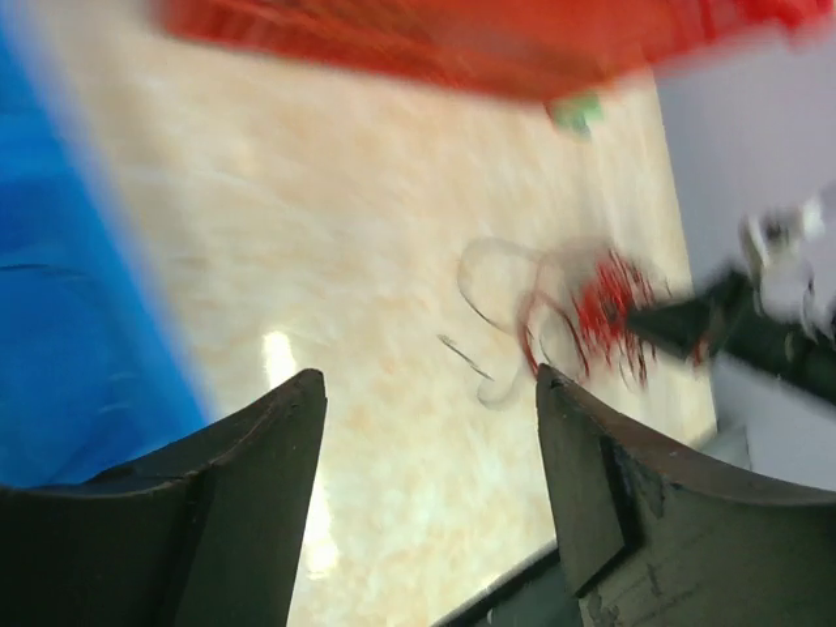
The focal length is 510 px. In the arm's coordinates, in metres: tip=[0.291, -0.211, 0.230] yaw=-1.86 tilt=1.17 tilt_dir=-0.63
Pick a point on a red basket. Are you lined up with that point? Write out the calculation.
Red basket: pixel (541, 51)
Going straight down, the gripper lands at: (224, 394)
Gap right in the image ≈ 0.181 m
Gap up in the image ≈ 0.253 m
Image right, in the arm's axes = (cos(yaw), sin(yaw)) = (cos(-1.86), sin(-1.86)) = (-0.285, -0.958)
Image up, in the arm's axes = (-sin(yaw), cos(yaw)) = (0.958, -0.285)
Move = gap right × image right + gap up × image up = 0.181 × (-0.285, -0.958) + 0.253 × (0.958, -0.285) = (0.191, -0.246) m
Goal = tip + move = (0.291, -0.211) + (0.191, -0.246) = (0.482, -0.457) m
Length of the move = √(0.191² + (-0.246)²) = 0.311 m
Lined up (within 0.02 m)? 0.311 ≥ 0.02, so no
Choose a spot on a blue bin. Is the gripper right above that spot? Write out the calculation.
Blue bin: pixel (97, 395)
Going straight down, the gripper lands at: (224, 394)
Gap right in the image ≈ -0.069 m
Gap up in the image ≈ -0.001 m
Image right, in the arm's axes = (cos(yaw), sin(yaw)) = (cos(-1.86), sin(-1.86)) = (-0.285, -0.958)
Image up, in the arm's axes = (-sin(yaw), cos(yaw)) = (0.958, -0.285)
Move = gap right × image right + gap up × image up = -0.069 × (-0.285, -0.958) + (-0.001) × (0.958, -0.285) = (0.019, 0.066) m
Goal = tip + move = (0.291, -0.211) + (0.019, 0.066) = (0.310, -0.145) m
Length of the move = √(0.019² + 0.066²) = 0.069 m
Lined up (within 0.02 m)? 0.069 ≥ 0.02, so no
